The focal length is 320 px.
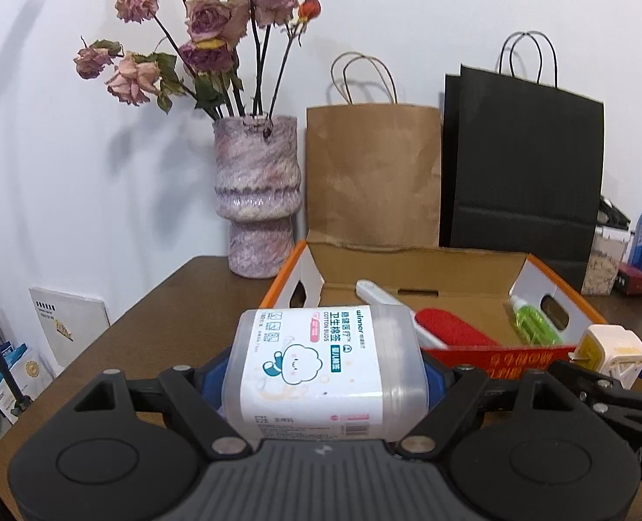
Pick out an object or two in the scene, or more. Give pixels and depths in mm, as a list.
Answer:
- brown table (162, 312): 395 mm

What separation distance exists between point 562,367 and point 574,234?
37.3cm

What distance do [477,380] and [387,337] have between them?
35 mm

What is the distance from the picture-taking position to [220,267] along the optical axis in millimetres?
540

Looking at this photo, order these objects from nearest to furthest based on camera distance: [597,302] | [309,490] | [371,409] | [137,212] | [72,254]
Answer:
[309,490] < [371,409] < [597,302] < [137,212] < [72,254]

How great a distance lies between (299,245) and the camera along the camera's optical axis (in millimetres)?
418

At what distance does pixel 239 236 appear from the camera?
48.1 cm

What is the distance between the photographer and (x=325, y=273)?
17.96 inches

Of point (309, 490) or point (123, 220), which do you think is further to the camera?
point (123, 220)

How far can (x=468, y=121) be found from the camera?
377 mm

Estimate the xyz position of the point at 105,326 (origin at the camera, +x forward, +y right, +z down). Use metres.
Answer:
(0.750, -0.606, 0.180)

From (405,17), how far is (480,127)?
243mm

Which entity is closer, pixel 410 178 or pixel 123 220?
pixel 410 178

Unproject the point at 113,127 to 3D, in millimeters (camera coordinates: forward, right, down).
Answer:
(558, -454, -295)

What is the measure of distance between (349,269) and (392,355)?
1.144 feet

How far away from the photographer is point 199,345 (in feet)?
1.088

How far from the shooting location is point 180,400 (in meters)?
0.074

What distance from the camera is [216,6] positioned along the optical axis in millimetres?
264
